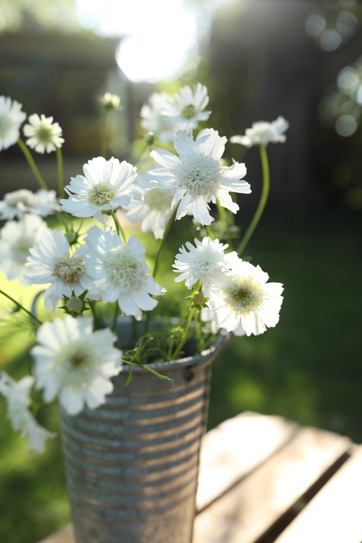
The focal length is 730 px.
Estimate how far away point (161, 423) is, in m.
0.678
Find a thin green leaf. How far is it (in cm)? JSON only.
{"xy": [153, 372], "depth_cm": 58.0}
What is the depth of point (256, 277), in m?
0.557
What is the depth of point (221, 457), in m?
0.959
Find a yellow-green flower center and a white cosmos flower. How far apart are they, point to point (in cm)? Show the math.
Yellow-green flower center: pixel (125, 268), depth ≈ 53.9 cm
White cosmos flower: pixel (199, 173), depth ≈ 56.7 cm
Gap across the image ≈ 9.3 cm
Depth gap = 56.7 - 53.9 = 2.8 cm
Total distance = sqrt(gap across the image^2 + depth gap^2) = sqrt(9.3^2 + 2.8^2) = 9.7 cm
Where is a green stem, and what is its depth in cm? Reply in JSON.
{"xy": [260, 202], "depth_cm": 76.9}
